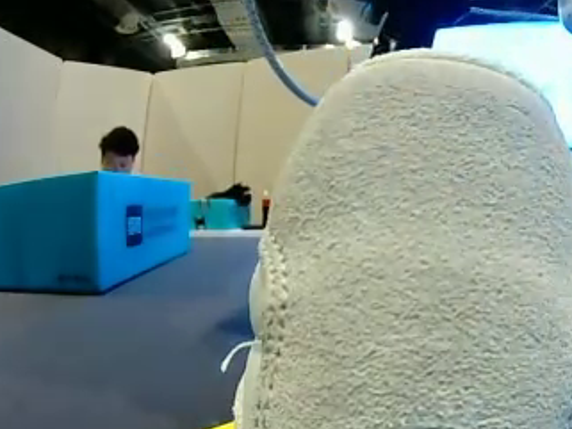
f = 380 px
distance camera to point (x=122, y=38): 495.7 cm
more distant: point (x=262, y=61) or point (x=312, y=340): point (x=262, y=61)
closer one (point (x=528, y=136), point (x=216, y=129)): point (x=528, y=136)
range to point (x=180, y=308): 35.8 cm
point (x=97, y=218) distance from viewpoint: 40.9 cm
